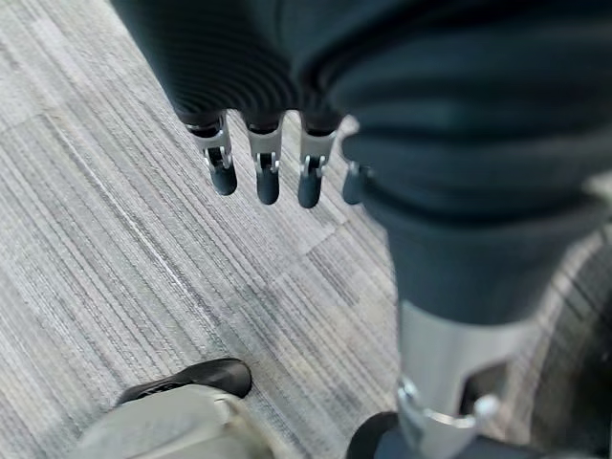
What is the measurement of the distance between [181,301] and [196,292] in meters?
0.03

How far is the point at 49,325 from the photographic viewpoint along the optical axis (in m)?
0.42

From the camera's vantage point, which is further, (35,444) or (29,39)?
(29,39)

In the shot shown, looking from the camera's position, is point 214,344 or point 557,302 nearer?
point 214,344

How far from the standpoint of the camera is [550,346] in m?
0.55

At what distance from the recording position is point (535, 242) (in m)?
0.06

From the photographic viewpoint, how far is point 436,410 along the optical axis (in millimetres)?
93

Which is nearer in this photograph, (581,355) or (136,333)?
(136,333)

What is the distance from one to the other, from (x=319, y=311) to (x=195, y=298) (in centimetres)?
19.5

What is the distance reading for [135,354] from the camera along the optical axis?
17.00 inches

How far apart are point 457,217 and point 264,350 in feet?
1.46

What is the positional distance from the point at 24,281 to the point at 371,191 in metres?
0.56

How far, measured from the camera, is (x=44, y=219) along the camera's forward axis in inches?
17.74

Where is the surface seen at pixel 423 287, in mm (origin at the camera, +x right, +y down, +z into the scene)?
(28, 10, 75)

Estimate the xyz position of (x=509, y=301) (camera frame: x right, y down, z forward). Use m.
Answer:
(0.045, 0.013, 0.069)

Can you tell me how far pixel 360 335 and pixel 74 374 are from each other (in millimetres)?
417

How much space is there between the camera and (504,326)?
7.3 cm

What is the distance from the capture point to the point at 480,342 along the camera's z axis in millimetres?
75

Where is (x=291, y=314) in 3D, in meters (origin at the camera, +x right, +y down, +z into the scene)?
(-0.034, 0.108, 0.480)

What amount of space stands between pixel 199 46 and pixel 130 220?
18.45 inches

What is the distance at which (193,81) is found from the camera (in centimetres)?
8.8
